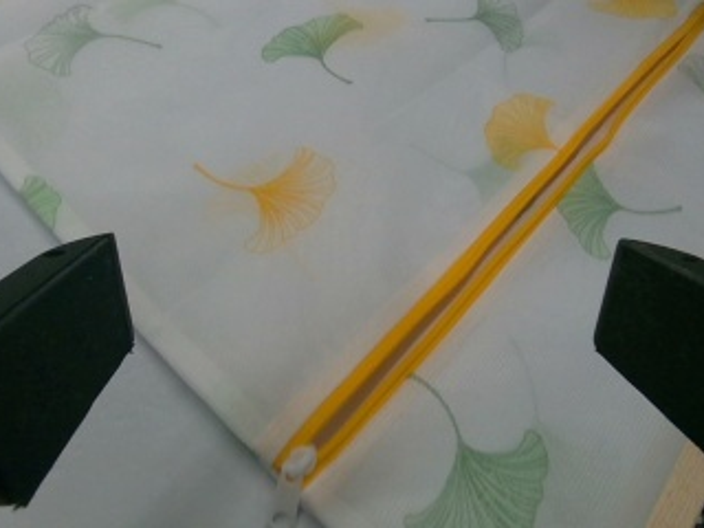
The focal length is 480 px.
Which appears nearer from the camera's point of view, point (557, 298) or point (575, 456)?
point (575, 456)

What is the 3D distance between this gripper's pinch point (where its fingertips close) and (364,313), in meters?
0.065

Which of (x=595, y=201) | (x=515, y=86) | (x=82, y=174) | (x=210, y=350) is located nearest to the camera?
(x=210, y=350)

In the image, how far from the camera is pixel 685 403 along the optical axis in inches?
3.03

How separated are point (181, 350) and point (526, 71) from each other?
22.1cm

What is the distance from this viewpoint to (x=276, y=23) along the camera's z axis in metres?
0.250

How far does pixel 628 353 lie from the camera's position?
0.283ft

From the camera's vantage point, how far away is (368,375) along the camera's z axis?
16.5 centimetres

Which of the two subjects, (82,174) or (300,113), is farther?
(300,113)

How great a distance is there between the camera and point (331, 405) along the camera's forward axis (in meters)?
0.157

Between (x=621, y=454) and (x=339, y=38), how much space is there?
0.225m

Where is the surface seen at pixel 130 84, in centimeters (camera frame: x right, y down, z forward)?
(-10.3, -8.4, 21.6)

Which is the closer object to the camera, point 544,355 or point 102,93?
point 544,355

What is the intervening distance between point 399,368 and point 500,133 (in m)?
0.130

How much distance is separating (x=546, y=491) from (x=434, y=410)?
4.3cm

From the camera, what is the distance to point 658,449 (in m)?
0.169

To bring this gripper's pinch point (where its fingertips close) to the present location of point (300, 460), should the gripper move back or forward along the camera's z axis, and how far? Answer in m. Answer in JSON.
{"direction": "forward", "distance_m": 0.031}

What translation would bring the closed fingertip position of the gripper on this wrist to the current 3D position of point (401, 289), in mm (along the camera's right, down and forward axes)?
(14, 3, 71)

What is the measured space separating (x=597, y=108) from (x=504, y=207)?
0.090 metres

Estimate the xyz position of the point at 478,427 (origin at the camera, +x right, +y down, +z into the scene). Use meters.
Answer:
(0.042, 0.055, 0.163)

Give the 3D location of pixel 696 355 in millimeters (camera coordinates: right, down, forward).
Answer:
(52, 14, 74)

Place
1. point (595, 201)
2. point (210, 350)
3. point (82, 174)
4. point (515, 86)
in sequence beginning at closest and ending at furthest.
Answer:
point (210, 350) → point (82, 174) → point (595, 201) → point (515, 86)

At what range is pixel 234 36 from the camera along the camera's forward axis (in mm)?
242

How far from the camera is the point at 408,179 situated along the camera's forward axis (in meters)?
0.211

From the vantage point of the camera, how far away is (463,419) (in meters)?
0.163

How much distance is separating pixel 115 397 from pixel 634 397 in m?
0.181

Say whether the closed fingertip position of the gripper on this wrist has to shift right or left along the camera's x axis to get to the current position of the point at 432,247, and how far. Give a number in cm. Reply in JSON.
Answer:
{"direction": "right", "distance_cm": 2.7}
